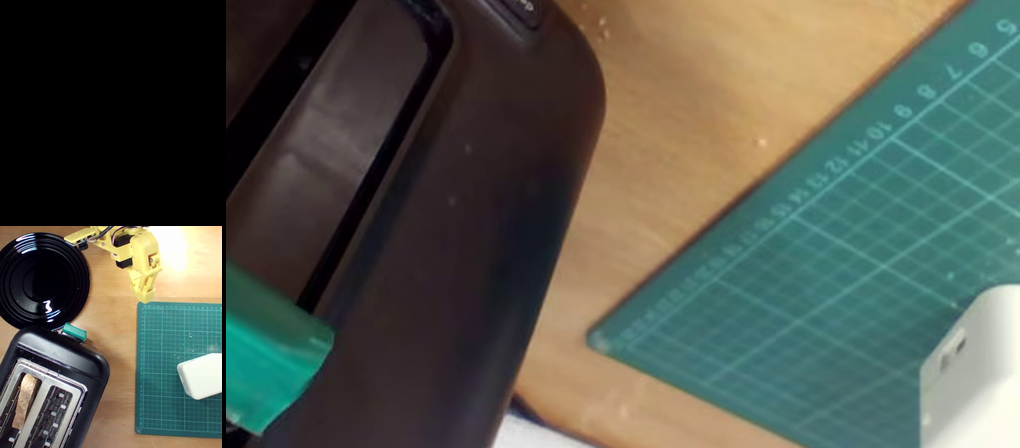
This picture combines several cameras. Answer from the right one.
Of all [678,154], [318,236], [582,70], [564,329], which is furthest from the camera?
[564,329]

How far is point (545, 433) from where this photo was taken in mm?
703

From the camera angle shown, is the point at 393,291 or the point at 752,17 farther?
the point at 752,17

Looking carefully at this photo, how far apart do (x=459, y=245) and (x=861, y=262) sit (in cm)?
26.2

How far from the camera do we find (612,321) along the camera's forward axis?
0.57 metres

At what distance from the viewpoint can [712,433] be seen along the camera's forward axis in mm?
663

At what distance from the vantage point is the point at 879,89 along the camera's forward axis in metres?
0.38

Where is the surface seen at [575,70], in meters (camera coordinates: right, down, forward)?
(-0.018, -0.059, 0.345)

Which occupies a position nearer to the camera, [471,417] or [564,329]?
[471,417]

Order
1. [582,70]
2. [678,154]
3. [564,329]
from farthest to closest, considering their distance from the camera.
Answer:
[564,329]
[678,154]
[582,70]

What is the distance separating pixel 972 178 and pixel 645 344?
25.1 cm

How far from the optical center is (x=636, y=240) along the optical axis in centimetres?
51.0

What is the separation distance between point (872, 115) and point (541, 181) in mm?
165

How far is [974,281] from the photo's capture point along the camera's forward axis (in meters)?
0.46

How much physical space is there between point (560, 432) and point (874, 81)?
1.397 ft

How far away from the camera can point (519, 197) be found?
1.006 feet

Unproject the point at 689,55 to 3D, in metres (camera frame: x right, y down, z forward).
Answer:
(0.030, -0.076, 0.398)

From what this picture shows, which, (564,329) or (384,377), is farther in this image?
(564,329)

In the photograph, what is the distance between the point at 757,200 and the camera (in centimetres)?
45.7

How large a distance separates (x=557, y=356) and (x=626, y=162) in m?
0.21

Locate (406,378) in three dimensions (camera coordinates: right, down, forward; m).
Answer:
(-0.060, 0.043, 0.255)

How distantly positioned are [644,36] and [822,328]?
22.4 cm

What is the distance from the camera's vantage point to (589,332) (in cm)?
59.2
